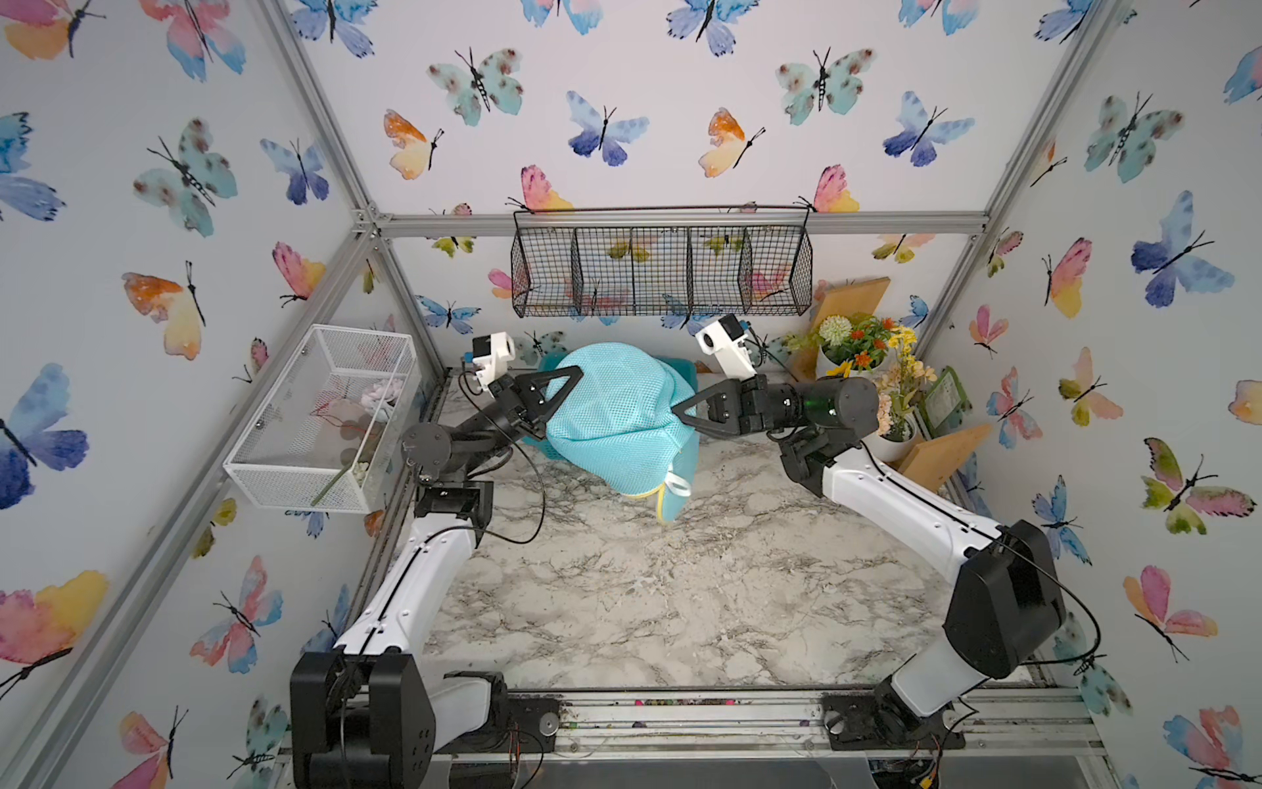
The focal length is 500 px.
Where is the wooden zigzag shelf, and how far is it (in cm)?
(861, 299), 99.9 cm
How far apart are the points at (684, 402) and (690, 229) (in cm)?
51.4
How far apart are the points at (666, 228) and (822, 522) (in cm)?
64.8
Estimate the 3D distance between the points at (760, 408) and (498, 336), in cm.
34.3
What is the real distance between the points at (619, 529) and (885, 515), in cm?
54.6
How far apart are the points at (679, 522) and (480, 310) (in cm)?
65.7
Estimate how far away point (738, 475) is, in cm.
104.5
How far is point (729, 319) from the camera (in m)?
0.594
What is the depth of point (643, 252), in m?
0.985
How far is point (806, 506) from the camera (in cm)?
99.9
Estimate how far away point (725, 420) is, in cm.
56.4
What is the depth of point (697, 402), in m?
0.578
